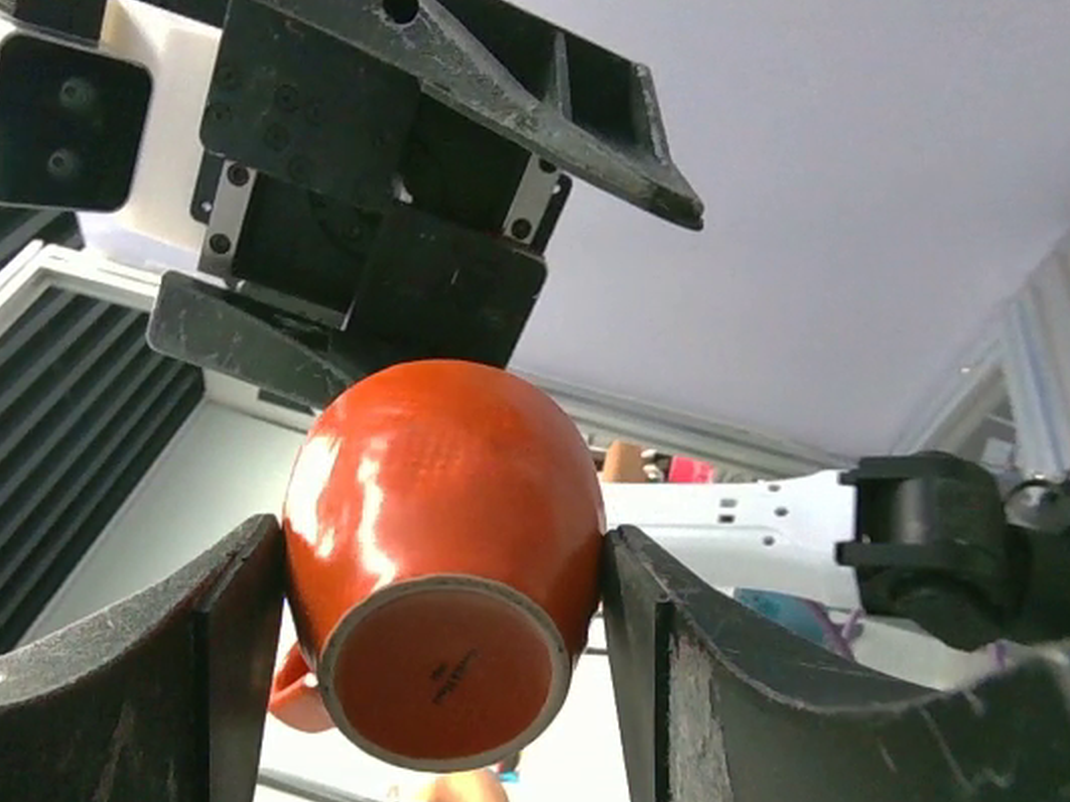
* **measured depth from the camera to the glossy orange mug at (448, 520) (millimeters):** 120
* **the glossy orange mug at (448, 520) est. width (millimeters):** 51
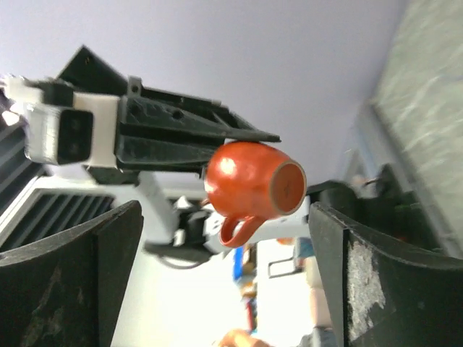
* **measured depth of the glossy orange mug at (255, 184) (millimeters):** 185
